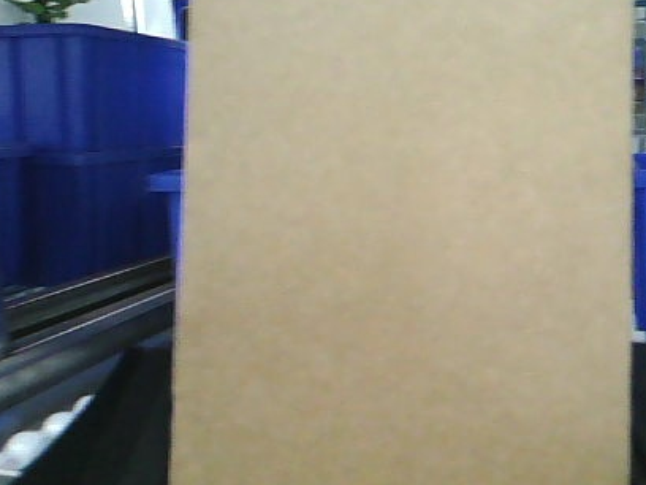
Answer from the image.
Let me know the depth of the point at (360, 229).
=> About 3.4 inches from the camera.
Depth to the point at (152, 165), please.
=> 41.6 inches or so.
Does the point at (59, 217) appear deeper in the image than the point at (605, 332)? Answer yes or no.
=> yes
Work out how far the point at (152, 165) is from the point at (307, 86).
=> About 39.4 inches.
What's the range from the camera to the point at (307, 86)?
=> About 3.3 inches.
